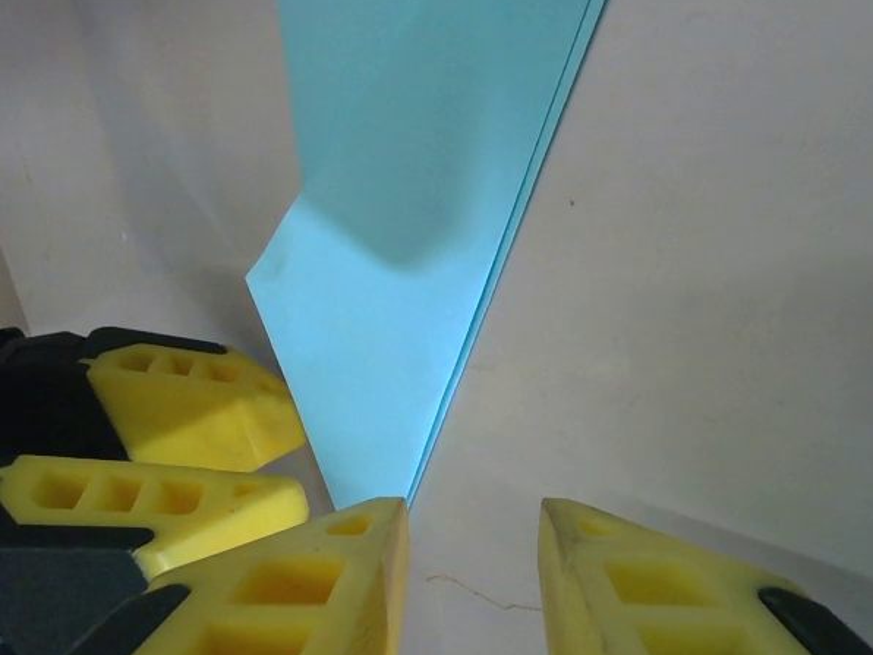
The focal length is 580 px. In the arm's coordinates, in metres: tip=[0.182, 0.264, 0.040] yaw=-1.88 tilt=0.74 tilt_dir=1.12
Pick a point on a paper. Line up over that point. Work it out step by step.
Paper: pixel (431, 73)
Going straight down, the gripper lands at: (577, 446)
Offset right in the picture ≈ -0.039 m
Offset up in the picture ≈ 0.069 m
Picture right, in the arm's axes = (cos(yaw), sin(yaw)) = (cos(-1.88), sin(-1.88)) = (-0.304, -0.953)
Picture up, in the arm's axes = (-sin(yaw), cos(yaw)) = (0.953, -0.304)
Move = offset right × picture right + offset up × picture up = -0.039 × (-0.304, -0.953) + 0.069 × (0.953, -0.304) = (0.078, 0.016) m
Goal = tip + move = (0.182, 0.264) + (0.078, 0.016) = (0.260, 0.280) m
Length of the move = √(0.078² + 0.016²) = 0.080 m
Lined up already (within 0.02 m)? 0.080 ≥ 0.02, so no
